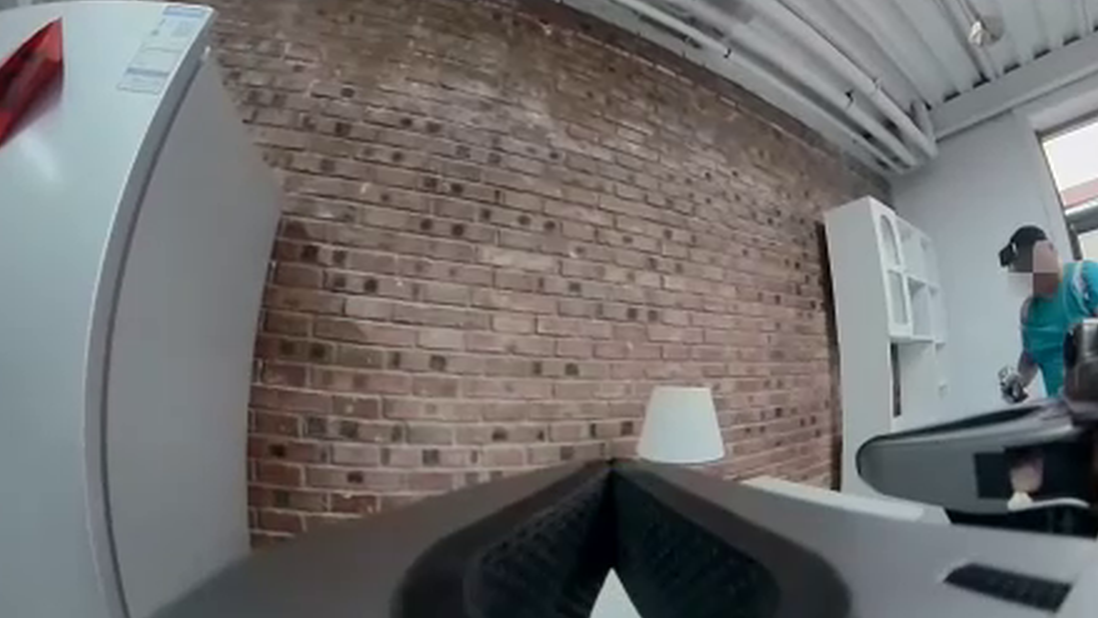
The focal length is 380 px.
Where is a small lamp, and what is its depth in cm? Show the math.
Position in the image: (679, 426)
Endpoints: (644, 425), (716, 425)
Size in pixels = 716 − 644 = 72 px
True size ≈ 16.7 cm
Depth = focal length × true size / size in pixels = 380 × 16.7 / 72 = 88.1 cm
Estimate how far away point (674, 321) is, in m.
1.22
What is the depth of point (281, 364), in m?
0.68
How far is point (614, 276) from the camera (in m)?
1.15
